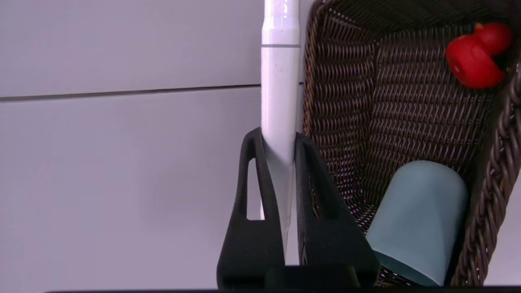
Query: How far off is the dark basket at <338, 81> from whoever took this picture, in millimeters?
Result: Somewhere near 315 millimeters.
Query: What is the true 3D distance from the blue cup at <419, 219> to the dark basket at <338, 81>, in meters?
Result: Roughly 0.17 meters.
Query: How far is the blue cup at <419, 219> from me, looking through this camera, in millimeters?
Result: I'd say 231 millimeters.
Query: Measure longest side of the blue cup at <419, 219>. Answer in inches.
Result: Roughly 5 inches.
